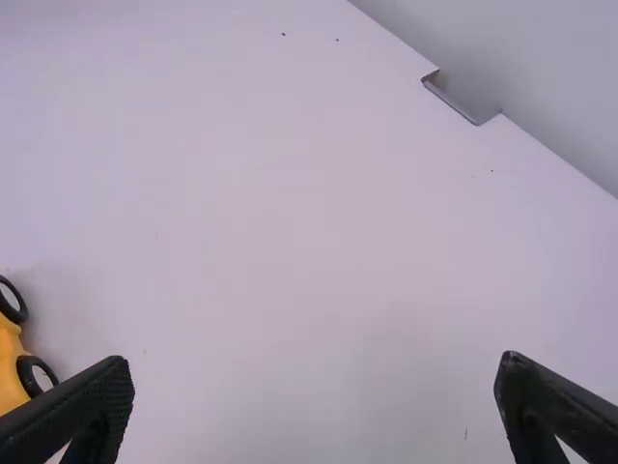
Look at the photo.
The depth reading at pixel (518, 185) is 26.9 cm.
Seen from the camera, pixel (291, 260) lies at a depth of 22.1 cm.
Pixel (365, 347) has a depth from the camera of 19.9 cm.
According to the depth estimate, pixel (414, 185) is 25.9 cm from the camera.
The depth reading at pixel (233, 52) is 31.4 cm.
